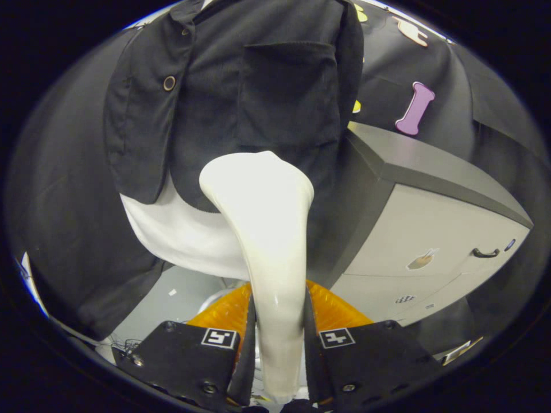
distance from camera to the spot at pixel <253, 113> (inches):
6
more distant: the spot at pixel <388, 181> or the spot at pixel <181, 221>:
spot at pixel <181, 221>
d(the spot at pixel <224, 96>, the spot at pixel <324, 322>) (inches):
9
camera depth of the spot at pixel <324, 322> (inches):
3
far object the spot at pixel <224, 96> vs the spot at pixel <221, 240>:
spot at pixel <221, 240>
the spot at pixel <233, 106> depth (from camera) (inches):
7
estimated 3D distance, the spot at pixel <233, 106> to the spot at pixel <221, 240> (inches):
8
